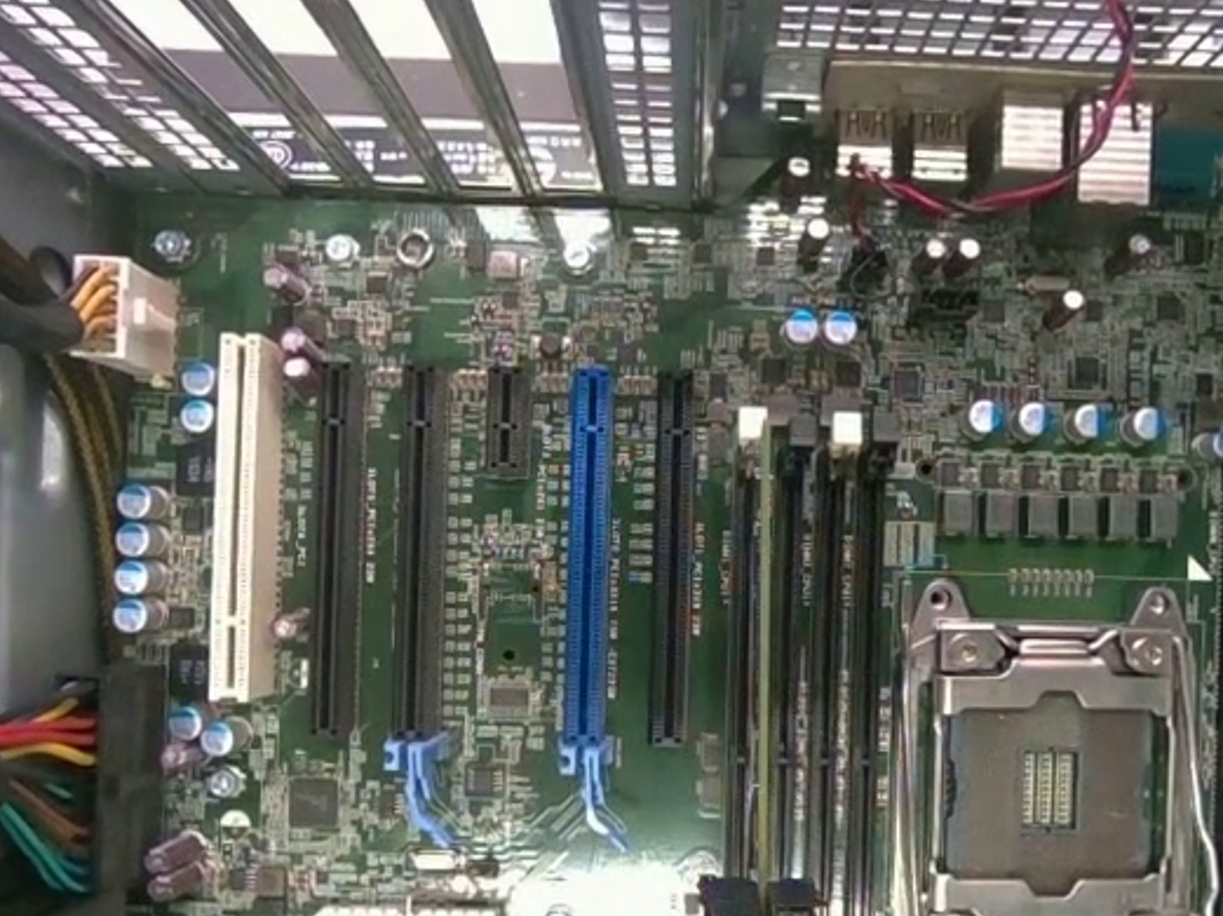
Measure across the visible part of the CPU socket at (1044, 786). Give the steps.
Physical size ≈ 8.0 cm
Edge pixels: (893, 785), (1200, 788)
Size in pixels = √((1200 − 893)² + (788 − 785)²) = 307 px
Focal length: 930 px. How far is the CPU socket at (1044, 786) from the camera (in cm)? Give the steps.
Distance = focal length × physical size ÷ size in pixels = 930 × 8.0 ÷ 307 = 24.2 cm
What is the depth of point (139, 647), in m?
0.227
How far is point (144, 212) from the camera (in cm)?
22.9
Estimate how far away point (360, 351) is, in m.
0.231
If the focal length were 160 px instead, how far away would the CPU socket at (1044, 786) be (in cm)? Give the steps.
Distance = focal length × physical size ÷ size in pixels = 160 × 8.0 ÷ 307 = 4.2 cm
